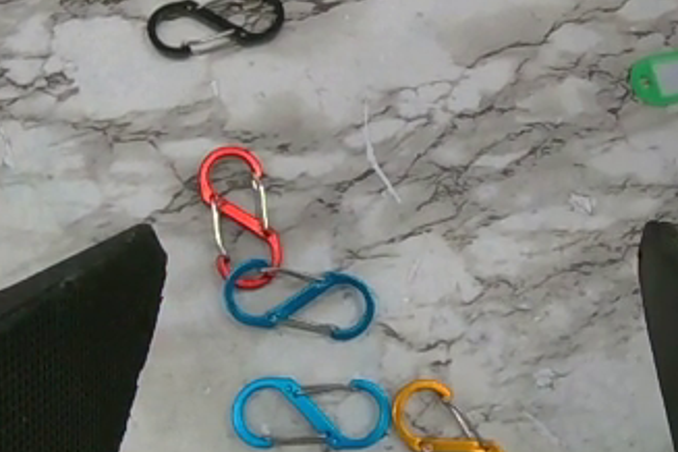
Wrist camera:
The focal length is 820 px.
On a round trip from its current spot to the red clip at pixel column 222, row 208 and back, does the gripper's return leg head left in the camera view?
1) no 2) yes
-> 1
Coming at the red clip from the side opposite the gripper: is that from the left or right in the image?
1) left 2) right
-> 1
